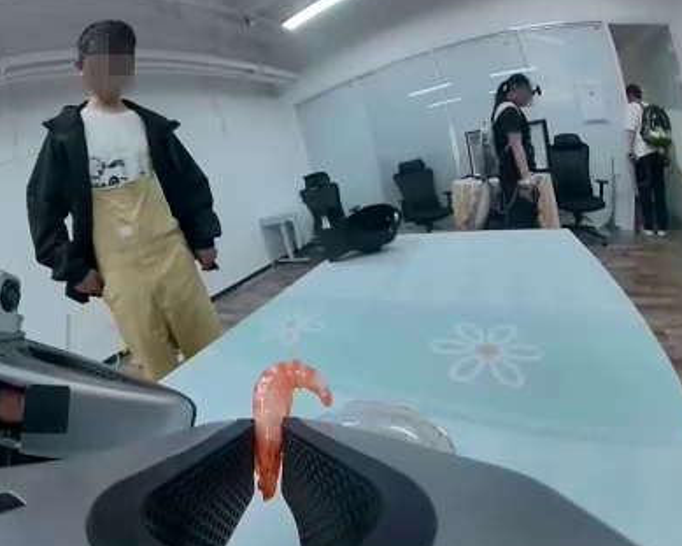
Q1. Say whether the shrimp at (274, 418) sits closer to the lens than the plate at (398, 425) does. Write 1 for yes and 0 for no.
A1. 1

Q2. is the spot at (246, 297) further away than 100 centimetres from cam
Write 1 for yes and 0 for no.
A2. 1

Q3. Is the spot at (397, 83) in front of the spot at (293, 529), as seen from the camera? Write 1 for yes and 0 for no.
A3. 0

